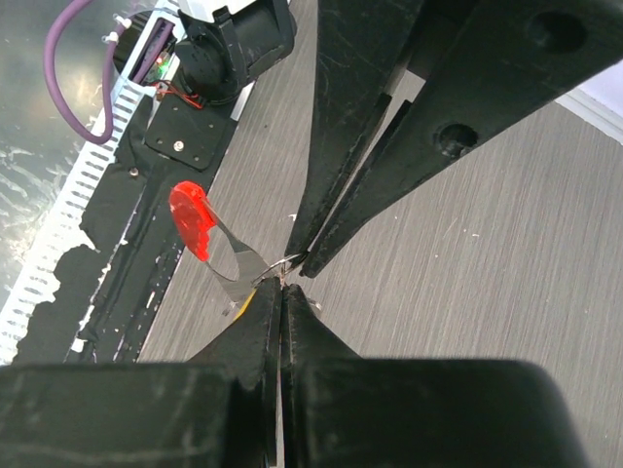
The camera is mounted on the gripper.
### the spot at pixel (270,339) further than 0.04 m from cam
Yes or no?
yes

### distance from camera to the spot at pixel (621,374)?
approximately 0.625 m

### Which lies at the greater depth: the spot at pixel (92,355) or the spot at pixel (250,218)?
the spot at pixel (250,218)

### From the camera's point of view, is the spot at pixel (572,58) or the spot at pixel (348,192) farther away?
the spot at pixel (348,192)

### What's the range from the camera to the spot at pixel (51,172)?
approximately 0.391 m

